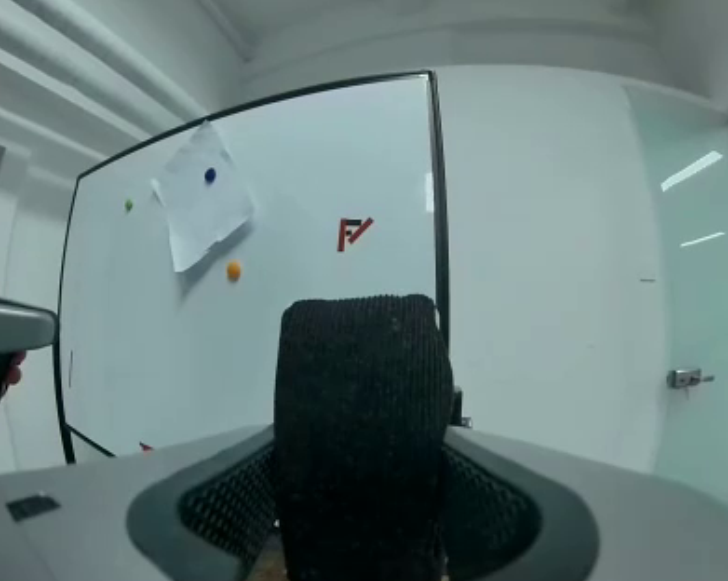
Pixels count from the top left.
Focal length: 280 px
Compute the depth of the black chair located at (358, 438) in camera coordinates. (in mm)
Close to 85 mm.
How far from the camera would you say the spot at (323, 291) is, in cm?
I'd estimate 46.1 cm.
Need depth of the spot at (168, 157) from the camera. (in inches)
I'd estimate 22.9 in.
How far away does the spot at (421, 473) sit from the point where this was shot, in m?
It's roughly 0.082 m from the lens.
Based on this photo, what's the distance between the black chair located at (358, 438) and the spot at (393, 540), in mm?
The distance is about 45 mm.
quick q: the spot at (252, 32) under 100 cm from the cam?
no
